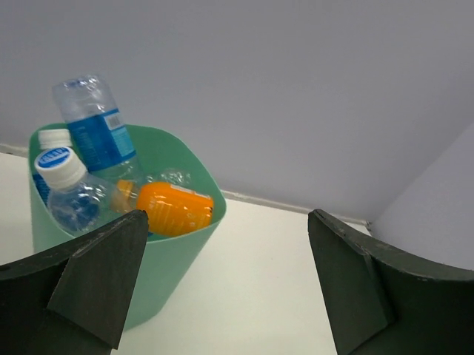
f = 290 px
Q: Determine whether the orange bottle at [178, 211] is wider than 0.091m.
Options: No | Yes
A: No
Q: what is distance of the blue-labelled bottle at [84, 100] to the camera
Options: 0.227m | 0.334m
A: 0.334m
Q: Can I get the width of the blue-labelled bottle at [84, 100]?
Options: 0.034m | 0.059m | 0.104m
A: 0.059m
Q: Bigger in real life: the blue-labelled bottle at [84, 100] or the orange bottle at [178, 211]?
Options: the orange bottle | the blue-labelled bottle
A: the blue-labelled bottle
Q: How far into the scene is the white cap at [61, 169], counting from the camera?
Options: 0.490m | 1.074m | 0.224m | 2.350m
A: 0.224m
